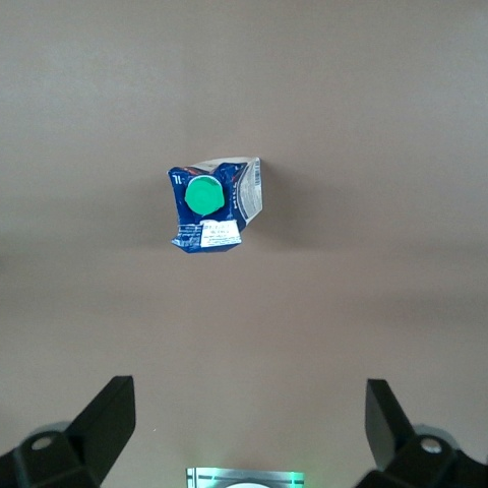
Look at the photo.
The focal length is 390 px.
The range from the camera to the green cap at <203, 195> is 13.3 inches.
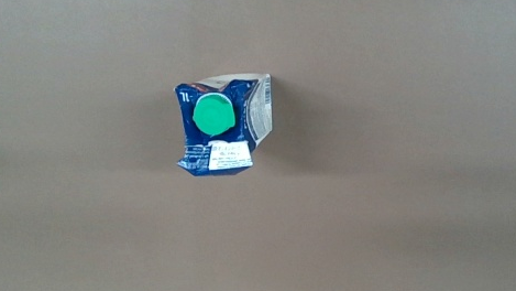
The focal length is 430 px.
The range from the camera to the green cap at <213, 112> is 13.4 inches.
